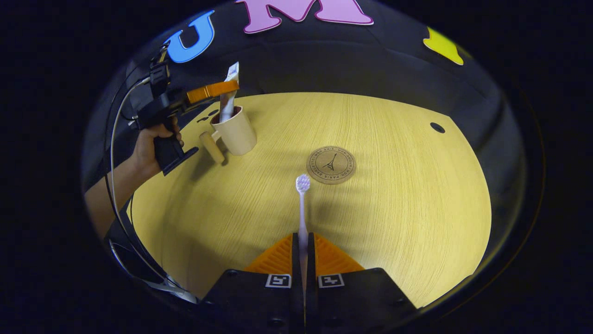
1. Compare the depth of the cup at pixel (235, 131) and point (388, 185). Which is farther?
cup at pixel (235, 131)
